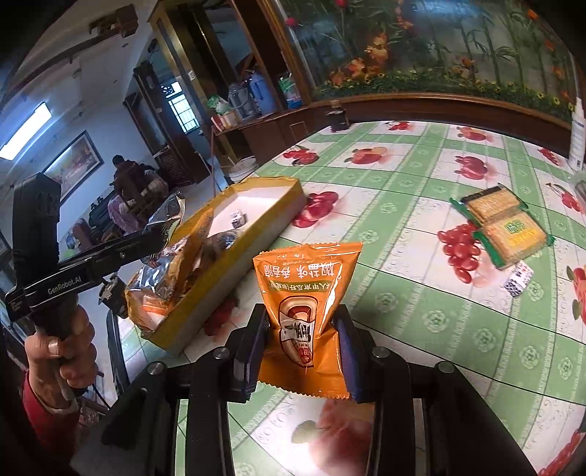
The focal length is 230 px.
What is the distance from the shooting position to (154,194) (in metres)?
2.716

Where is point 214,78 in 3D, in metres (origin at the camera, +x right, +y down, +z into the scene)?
(-0.822, -1.692, 1.591)

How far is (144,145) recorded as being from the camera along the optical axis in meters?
3.490

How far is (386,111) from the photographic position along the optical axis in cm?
101.5

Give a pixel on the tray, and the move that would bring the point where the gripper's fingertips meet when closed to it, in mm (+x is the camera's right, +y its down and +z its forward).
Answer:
(271,216), offset (-36, -82, 156)

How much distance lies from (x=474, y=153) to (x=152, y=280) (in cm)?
58.2

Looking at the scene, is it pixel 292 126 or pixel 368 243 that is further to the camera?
pixel 292 126

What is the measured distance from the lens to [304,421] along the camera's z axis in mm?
136

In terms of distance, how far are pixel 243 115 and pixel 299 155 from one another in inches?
54.80

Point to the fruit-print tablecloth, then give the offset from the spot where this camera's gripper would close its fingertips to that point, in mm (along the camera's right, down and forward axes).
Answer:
(421, 190), offset (171, -122, 145)

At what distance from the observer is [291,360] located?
0.330ft

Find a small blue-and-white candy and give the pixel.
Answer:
(518, 280)

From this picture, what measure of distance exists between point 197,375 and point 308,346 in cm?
5.4

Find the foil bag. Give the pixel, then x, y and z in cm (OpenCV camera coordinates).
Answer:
[167, 212], at (-11.4, -3.4, 17.0)

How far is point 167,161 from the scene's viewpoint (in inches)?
134.87

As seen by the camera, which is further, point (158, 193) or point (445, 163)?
point (158, 193)

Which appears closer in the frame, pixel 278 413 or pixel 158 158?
pixel 278 413

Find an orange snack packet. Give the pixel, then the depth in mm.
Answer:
(306, 293), 111 mm

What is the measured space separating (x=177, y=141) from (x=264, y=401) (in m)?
3.961

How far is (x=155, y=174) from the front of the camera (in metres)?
2.797

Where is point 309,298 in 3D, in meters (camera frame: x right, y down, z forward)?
(0.005, 0.023, 0.109)

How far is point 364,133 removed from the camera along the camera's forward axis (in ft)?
1.643
